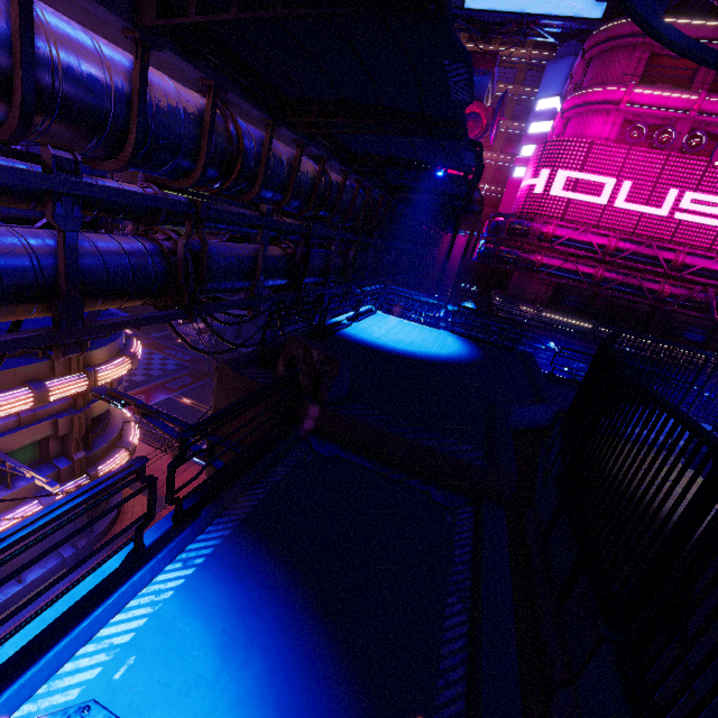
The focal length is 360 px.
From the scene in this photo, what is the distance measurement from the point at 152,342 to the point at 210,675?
143ft

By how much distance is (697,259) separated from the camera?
2886cm

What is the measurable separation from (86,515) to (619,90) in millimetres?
46010

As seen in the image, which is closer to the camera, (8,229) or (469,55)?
(469,55)

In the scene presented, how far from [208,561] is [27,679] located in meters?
1.55

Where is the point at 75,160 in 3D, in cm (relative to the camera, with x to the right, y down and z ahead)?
(-389, -272, 493)

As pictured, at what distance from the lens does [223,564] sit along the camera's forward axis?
402 cm

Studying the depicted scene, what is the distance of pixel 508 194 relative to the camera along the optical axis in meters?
47.2

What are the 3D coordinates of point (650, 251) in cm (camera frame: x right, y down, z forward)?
(2405, -885, 2966)

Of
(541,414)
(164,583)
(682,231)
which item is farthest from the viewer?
(682,231)

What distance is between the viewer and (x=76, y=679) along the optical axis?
9.37ft

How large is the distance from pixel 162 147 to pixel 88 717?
24.6 feet

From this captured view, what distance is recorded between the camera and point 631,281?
3031 centimetres

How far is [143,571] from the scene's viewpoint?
3.61m

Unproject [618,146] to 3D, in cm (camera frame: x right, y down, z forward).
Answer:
(2143, -1754, 2962)

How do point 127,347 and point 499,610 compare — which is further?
point 127,347

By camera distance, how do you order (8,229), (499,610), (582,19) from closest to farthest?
1. (499,610)
2. (8,229)
3. (582,19)

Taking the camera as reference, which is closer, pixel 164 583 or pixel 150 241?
pixel 164 583

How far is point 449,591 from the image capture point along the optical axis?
14.3ft

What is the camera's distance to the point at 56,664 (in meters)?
2.87

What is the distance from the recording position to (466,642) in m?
3.84

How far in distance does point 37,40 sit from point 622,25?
4171 centimetres

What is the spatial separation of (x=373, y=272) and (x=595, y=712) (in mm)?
20050
